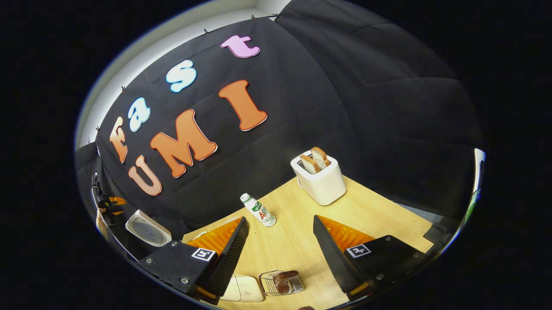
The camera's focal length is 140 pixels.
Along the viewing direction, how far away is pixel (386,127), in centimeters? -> 62.3 centimeters
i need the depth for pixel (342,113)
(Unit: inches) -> 34.4 inches
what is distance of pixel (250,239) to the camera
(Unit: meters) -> 0.519 meters
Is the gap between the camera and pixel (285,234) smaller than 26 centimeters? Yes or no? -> no
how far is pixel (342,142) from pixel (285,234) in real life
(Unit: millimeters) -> 800 millimeters
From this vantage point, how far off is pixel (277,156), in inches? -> 34.2 inches
